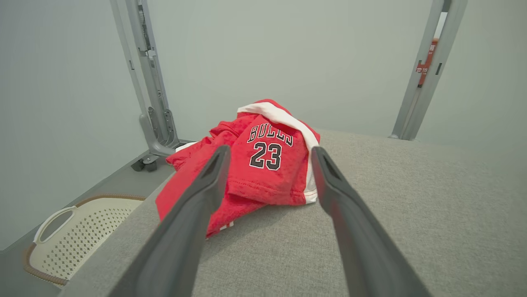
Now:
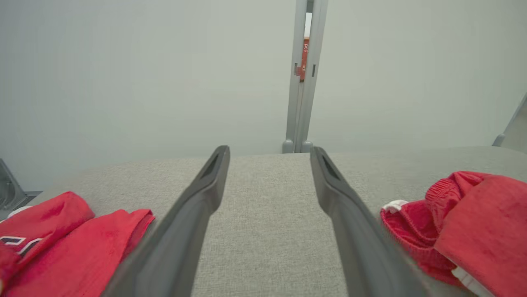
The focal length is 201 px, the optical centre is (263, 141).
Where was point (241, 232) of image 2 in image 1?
[378, 177]
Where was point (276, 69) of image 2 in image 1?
[396, 66]
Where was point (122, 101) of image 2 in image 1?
[257, 83]
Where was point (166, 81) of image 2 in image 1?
[295, 70]
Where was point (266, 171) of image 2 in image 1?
[390, 146]
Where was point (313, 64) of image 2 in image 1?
[440, 63]
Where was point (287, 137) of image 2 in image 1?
[393, 132]
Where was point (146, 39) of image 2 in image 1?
[288, 36]
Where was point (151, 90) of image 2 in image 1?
[281, 77]
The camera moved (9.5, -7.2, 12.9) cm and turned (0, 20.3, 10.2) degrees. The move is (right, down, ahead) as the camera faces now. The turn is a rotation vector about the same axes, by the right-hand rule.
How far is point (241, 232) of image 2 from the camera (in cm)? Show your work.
Same point in image 1: (378, 177)
Lens distortion: small
Without the rotation = (378, 177) rotated by (0, -20.3, -10.2) degrees = (301, 160)
Disparity in y = 160 − 232 = -72 px
Pixels from centre = 160 − 141 = 19 px
Depth = (focal length × move down − pixels from centre × move ahead) / disparity = (201 × (-7.2) − 19 × 12.9) / (-72) = (-1447.2 − 245.1) / (-72) = -1692.3 / (-72) = 23.5 cm
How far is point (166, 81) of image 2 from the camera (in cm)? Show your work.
Same point in image 1: (295, 70)
Lens distortion: small
Without the rotation = (295, 70) rotated by (0, -20.3, -10.2) degrees = (210, 71)
Disparity in x = 210 − 166 = 44 px
Pixels from centre = 210 − 263 = -53 px
Depth = (focal length × move right − pixels from centre × move ahead) / disparity = (201 × 9.5 − (-53) × 12.9) / 44 = (1909.5 − (-683.7)) / 44 = 2593.2 / 44 = 58.9 cm
